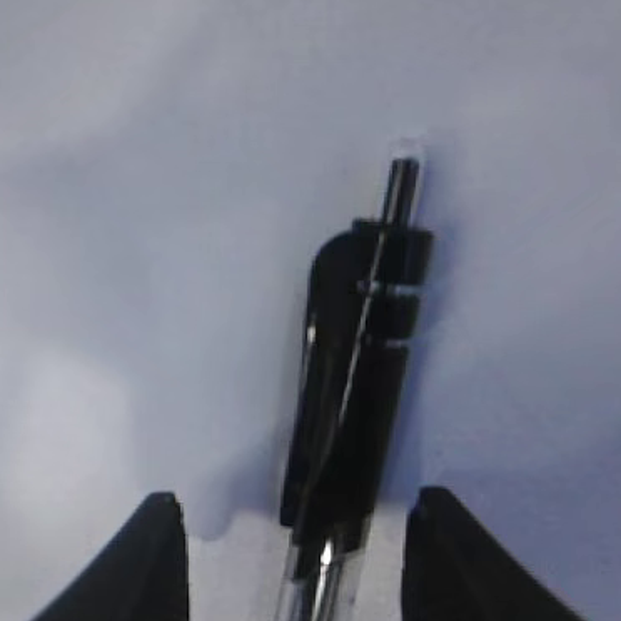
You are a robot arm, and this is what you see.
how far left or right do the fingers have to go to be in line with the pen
Around 0.8 cm right.
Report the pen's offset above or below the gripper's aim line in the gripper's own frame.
0.6 cm up relative to the gripper axis.
